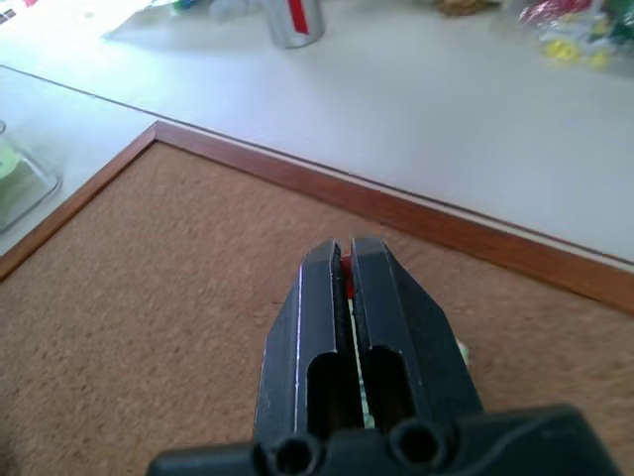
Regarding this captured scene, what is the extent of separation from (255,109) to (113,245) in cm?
15.2

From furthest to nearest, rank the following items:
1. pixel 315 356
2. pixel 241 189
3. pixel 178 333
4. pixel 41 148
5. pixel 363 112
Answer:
pixel 41 148
pixel 363 112
pixel 241 189
pixel 178 333
pixel 315 356

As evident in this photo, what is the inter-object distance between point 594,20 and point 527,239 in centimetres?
18.4

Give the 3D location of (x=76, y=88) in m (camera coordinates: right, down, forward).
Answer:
(-0.236, -0.149, 0.387)

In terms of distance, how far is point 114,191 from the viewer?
10.33 inches

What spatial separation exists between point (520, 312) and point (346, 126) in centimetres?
17.4

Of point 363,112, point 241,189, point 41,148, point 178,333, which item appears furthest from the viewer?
point 41,148

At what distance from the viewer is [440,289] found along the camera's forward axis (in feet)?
0.591

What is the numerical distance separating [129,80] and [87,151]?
100 millimetres

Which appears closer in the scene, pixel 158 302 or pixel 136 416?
pixel 136 416

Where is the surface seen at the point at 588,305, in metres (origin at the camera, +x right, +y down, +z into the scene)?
(0.118, 0.029, 0.165)

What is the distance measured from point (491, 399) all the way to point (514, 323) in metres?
0.035

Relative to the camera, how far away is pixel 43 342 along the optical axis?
201 millimetres

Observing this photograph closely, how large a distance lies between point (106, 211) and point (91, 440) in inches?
5.53

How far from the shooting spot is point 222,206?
23.4 centimetres

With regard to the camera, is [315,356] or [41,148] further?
[41,148]

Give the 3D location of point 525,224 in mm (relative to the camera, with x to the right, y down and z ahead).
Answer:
(115, -7, 209)

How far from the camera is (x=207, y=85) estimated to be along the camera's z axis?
1.131 feet

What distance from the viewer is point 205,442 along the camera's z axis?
15.8 centimetres

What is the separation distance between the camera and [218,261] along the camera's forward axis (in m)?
0.211

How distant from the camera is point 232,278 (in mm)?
203

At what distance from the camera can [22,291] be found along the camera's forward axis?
22.6 cm
